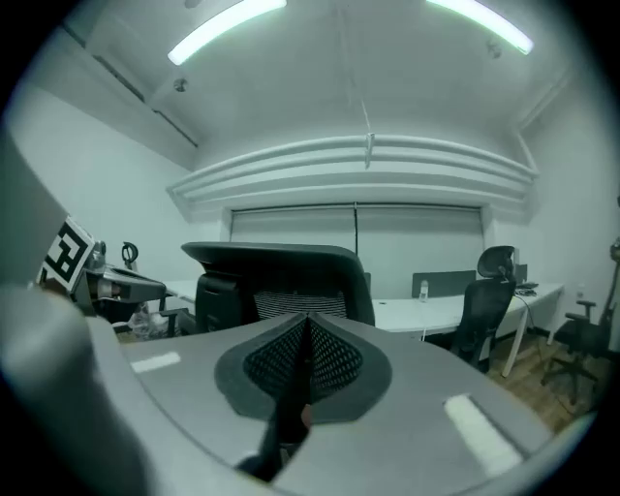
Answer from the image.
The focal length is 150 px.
depth from camera for the surface at x=220, y=220
(in m) Reply in plain English. The surface at x=220, y=220 sits 1.76 meters from the camera.
What depth would a depth sensor at the camera report for the surface at x=426, y=223? (in m) Reply in plain English. From the viewpoint of this photo, the surface at x=426, y=223 is 1.37 meters away.
Distance from the surface at x=388, y=315 to the surface at x=218, y=175? (in m) Reply in plain English. In the real scene, the surface at x=218, y=175 and the surface at x=388, y=315 are separated by 2.13 meters, point to point.
Taking the surface at x=308, y=157 as the reference, how far behind it is the surface at x=329, y=182 in depth? (in m) Reply in plain English. Behind the surface at x=308, y=157, at a greater camera distance, sits the surface at x=329, y=182, by 0.31 meters.
Need to know if the surface at x=406, y=165 is further from the camera than the surface at x=218, y=175. True or false? False.
please estimate depth for the surface at x=388, y=315
(in m) Reply in plain English. Measured from the camera, the surface at x=388, y=315 is 0.87 meters away.
How far are the surface at x=426, y=223 and the surface at x=329, y=182 from each other? (in m) Reply in plain English. The estimated distance from the surface at x=329, y=182 to the surface at x=426, y=223 is 1.17 meters.
